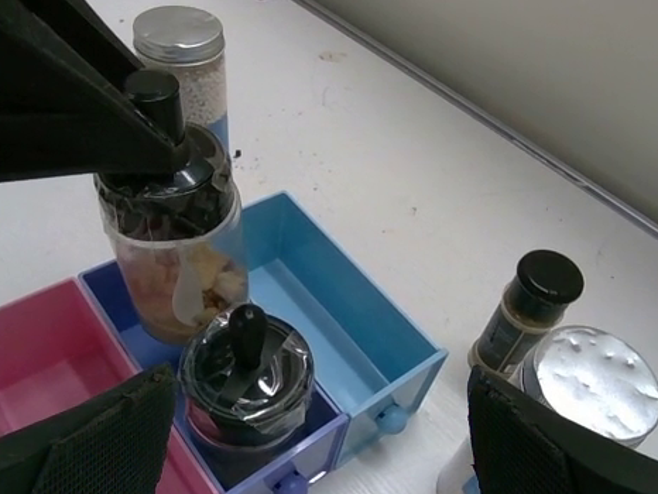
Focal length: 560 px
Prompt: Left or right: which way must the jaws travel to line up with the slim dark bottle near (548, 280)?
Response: right

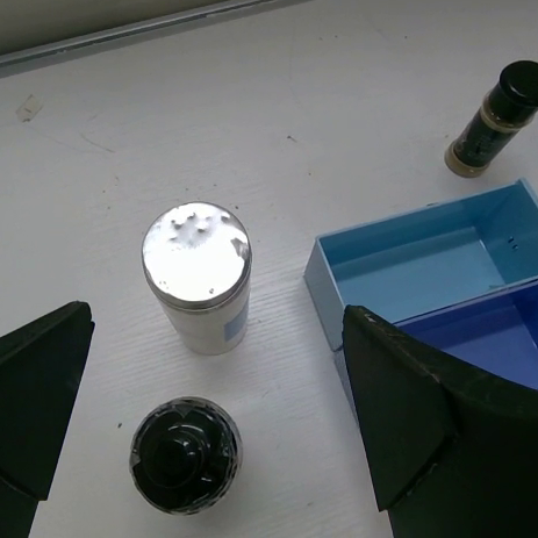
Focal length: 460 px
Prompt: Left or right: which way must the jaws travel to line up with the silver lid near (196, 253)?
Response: left

